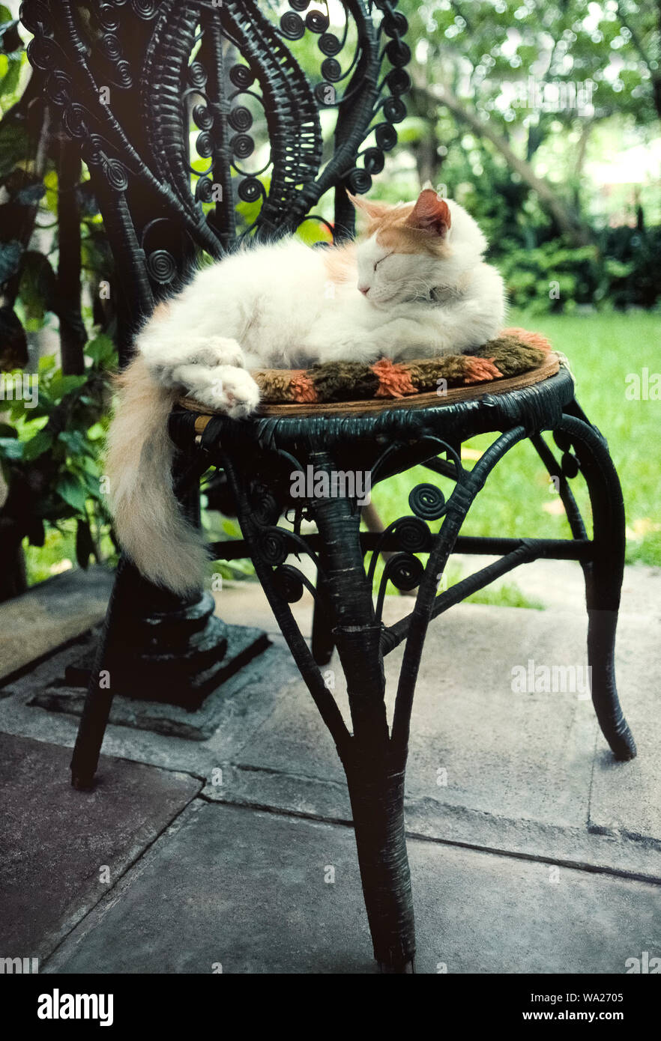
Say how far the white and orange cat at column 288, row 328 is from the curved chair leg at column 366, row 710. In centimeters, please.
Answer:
39.8
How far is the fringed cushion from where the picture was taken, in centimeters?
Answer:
98.4
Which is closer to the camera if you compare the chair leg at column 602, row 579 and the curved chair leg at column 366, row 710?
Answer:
curved chair leg
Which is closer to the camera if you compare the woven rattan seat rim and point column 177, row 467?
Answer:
woven rattan seat rim
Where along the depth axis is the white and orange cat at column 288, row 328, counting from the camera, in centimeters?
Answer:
110.3
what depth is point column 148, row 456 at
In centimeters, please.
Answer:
108.8
